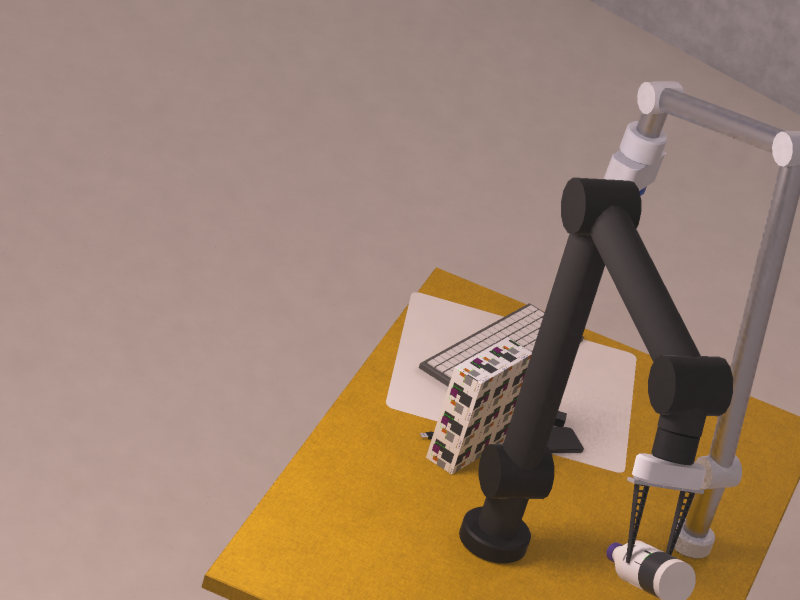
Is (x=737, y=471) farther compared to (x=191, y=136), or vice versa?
(x=191, y=136)

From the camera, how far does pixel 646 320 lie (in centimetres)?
452.4

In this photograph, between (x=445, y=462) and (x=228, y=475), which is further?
(x=228, y=475)

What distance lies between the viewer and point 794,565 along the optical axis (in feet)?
22.155

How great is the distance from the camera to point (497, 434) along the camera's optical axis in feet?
17.167

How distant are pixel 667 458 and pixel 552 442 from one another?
0.854 m

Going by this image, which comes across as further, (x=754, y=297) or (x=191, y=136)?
(x=191, y=136)

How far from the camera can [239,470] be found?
6.521 m

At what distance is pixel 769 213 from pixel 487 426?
2.123 feet

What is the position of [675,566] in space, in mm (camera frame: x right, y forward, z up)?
(406, 4425, -393)

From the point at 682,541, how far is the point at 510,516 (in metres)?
0.346

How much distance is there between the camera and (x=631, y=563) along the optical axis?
4.483 m

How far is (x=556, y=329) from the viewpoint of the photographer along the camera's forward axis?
4.766m

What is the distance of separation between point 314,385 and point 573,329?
2163 mm

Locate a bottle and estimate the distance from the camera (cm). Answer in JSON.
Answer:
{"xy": [653, 571], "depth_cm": 443.4}

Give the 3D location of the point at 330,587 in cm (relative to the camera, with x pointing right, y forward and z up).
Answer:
(-11.1, 480.6, -46.0)

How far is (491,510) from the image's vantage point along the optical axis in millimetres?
4955

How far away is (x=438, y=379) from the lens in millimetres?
5389
